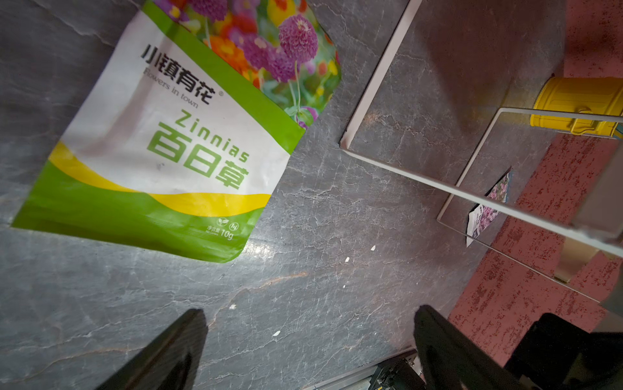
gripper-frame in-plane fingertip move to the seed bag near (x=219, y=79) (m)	left 0.051 / up 0.086
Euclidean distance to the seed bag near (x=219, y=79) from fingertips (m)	0.126
